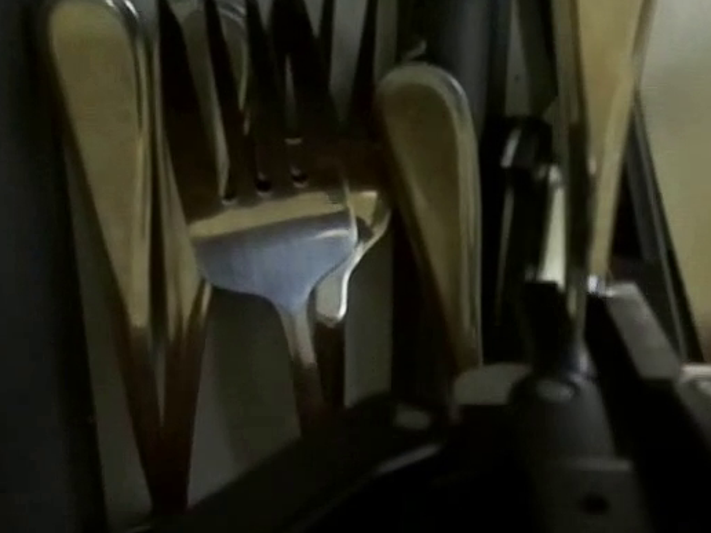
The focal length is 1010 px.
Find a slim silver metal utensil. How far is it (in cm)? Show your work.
Pixel: (420, 103)
Endpoints: (406, 225), (479, 208)
Size in the image = sqrt((479 - 406)**2 + (225 - 208)**2) = 75 px
Actual size ~ 1.8 cm
Depth = focal length * actual size / size in the image = 1010 * 1.8 / 75 = 24.2 cm
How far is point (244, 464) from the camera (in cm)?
28.4
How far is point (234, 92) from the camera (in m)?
0.24
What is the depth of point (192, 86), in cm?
24.1
